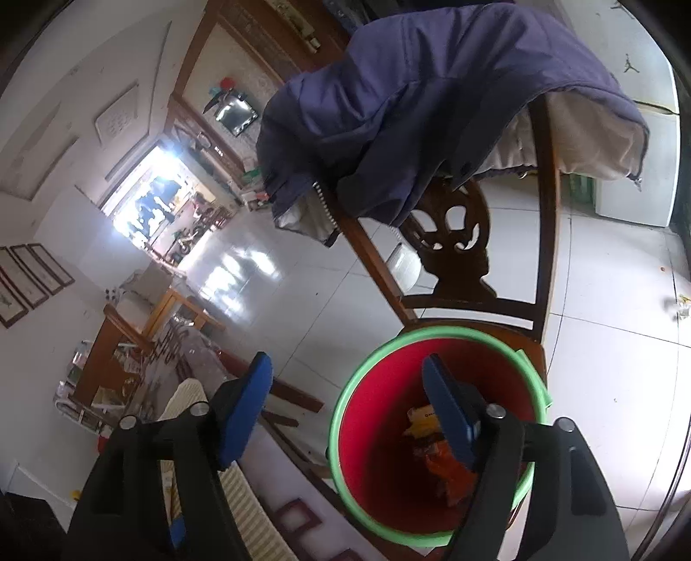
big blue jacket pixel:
(432, 99)
